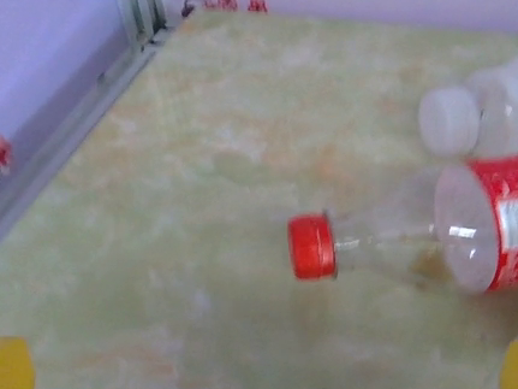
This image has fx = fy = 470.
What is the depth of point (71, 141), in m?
0.36
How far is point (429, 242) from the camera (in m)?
0.22
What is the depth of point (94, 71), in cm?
45.2
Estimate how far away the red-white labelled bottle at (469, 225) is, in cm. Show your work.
Actual size ~ 5.9 cm
Endpoints: (462, 161), (478, 291)
Apparent size = sqrt((478 - 462)**2 + (291 - 161)**2) = 131 px
Distance from the camera = focal length * actual size / apparent size = 470 * 5.9 / 131 = 21.2 cm
